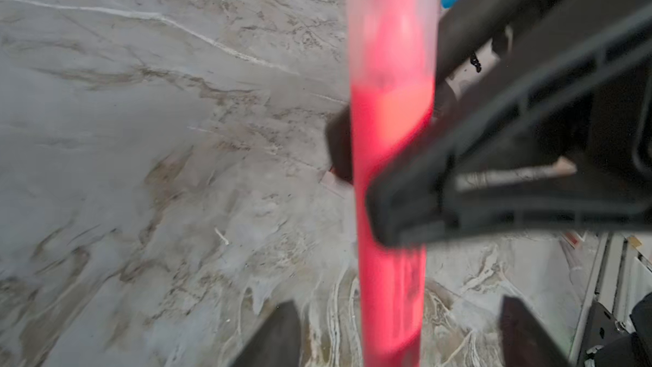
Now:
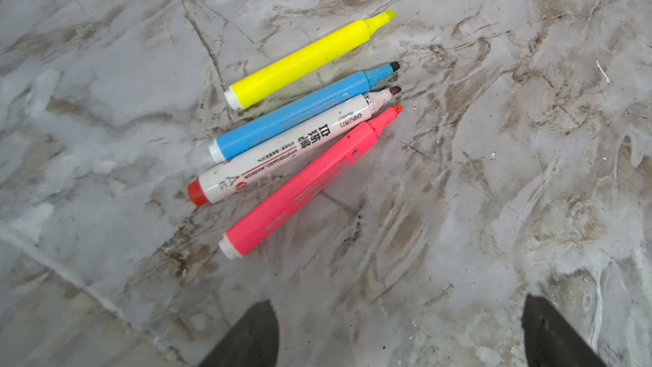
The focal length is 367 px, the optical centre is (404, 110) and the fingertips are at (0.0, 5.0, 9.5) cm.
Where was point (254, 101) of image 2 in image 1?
out of view
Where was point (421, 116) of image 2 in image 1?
out of view
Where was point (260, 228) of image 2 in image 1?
out of view
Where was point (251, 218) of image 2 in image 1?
out of view
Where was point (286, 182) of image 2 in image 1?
out of view
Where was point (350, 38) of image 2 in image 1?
out of view
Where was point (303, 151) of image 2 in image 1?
out of view
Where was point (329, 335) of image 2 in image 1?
out of view
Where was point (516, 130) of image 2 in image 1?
[127, 336]
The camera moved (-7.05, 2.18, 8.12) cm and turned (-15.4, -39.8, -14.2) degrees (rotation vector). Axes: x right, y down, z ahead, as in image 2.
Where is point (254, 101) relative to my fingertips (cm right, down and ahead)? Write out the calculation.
Match in image 1: out of view, so can't triangulate
Depth ~ 22.4 cm
Right of the camera = (x - centre x) * depth / focal length = (254 - 404) * 22.4 / 367 = -9.2 cm
Down from the camera = (y - centre y) * depth / focal length = (101 - 110) * 22.4 / 367 = -0.5 cm
From the fingertips = (right, down, depth) - fingertips = (-9.2, -0.5, 22.4) - (0.0, 5.0, 9.5) = (-9.2, -5.5, 12.9) cm
Between the fingers? no
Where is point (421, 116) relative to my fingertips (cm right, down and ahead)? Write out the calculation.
Match in image 1: out of view, so can't triangulate
Depth ~ 23.9 cm
Right of the camera = (x - centre x) * depth / focal length = (421 - 404) * 23.9 / 367 = 1.1 cm
Down from the camera = (y - centre y) * depth / focal length = (116 - 110) * 23.9 / 367 = 0.4 cm
From the fingertips = (right, down, depth) - fingertips = (1.1, 0.4, 23.9) - (0.0, 5.0, 9.5) = (1.1, -4.6, 14.4) cm
Between the fingers? no
